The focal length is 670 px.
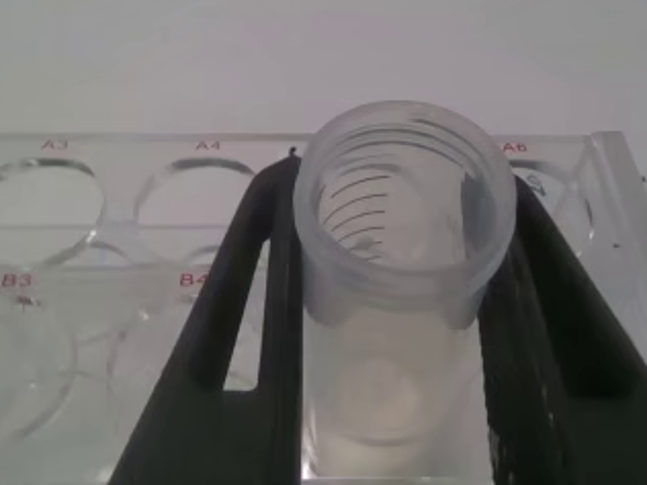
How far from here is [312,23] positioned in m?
0.28

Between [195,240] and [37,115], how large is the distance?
0.14 meters

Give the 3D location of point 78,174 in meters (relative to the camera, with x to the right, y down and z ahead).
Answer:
(-0.055, -0.015, 0.149)

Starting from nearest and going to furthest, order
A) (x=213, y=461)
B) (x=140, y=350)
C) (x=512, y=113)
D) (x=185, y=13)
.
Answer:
(x=213, y=461), (x=140, y=350), (x=512, y=113), (x=185, y=13)

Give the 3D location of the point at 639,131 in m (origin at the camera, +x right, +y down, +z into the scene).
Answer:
(0.123, -0.043, 0.254)

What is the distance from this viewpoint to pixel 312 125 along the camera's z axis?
0.25m

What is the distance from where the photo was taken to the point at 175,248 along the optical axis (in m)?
0.14

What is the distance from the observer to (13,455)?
13.0 centimetres

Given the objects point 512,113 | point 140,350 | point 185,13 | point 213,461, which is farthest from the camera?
point 185,13

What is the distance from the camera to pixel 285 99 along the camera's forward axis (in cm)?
25.5

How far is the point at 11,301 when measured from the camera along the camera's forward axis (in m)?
0.14

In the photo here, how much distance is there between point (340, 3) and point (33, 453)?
8.75 inches

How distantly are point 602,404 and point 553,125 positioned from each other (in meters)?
0.20

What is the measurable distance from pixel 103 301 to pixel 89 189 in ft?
0.09

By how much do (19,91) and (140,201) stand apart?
5.41 inches

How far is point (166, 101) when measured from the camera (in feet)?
0.83

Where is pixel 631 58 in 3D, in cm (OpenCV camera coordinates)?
(13.1, -7.8, 27.6)

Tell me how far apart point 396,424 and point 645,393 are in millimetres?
63

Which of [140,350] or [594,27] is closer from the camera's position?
[140,350]

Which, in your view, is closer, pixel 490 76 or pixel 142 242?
pixel 142 242

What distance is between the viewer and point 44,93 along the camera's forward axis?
252 mm

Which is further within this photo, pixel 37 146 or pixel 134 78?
pixel 134 78

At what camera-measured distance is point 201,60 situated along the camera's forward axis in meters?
0.26
